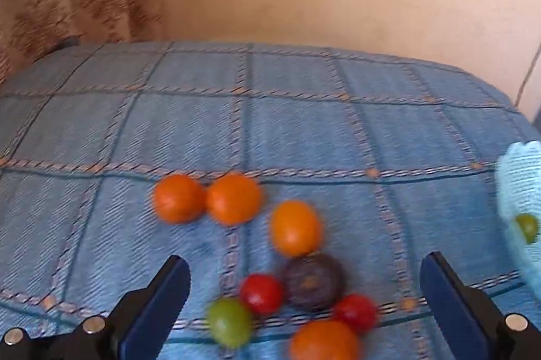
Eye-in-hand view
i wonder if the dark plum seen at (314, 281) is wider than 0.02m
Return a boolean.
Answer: True
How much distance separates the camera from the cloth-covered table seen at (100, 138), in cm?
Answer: 26.1
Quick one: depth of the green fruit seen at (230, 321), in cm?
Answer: 16.0
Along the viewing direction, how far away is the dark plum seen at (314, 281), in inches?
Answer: 7.4
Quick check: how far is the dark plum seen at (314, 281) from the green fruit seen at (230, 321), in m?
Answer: 0.056
